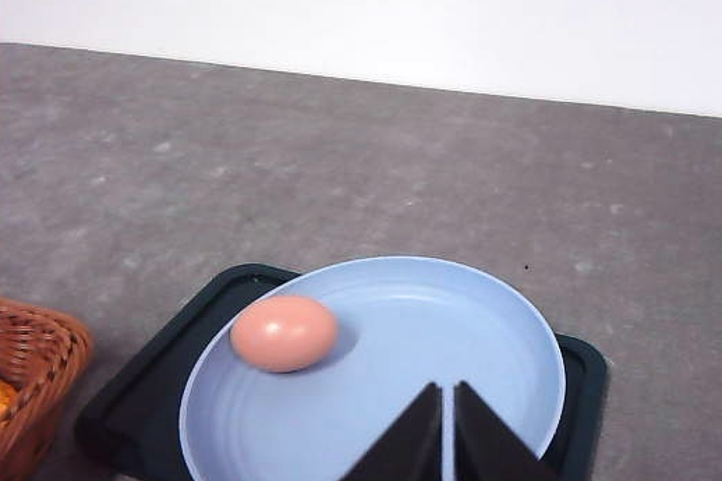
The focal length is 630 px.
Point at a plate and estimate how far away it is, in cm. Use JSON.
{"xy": [268, 439], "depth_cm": 33.1}
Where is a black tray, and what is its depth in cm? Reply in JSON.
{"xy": [128, 425], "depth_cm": 34.5}
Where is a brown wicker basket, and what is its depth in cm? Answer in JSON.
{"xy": [38, 347], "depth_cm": 32.7}
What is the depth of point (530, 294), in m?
0.434
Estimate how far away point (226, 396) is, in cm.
34.7
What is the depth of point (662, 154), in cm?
59.2
